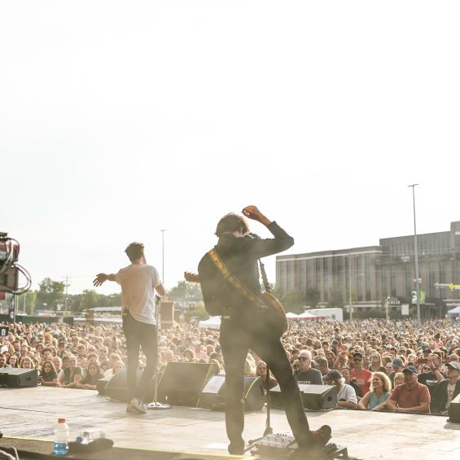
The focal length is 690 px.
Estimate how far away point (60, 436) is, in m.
2.885
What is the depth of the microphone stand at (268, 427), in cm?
302.7
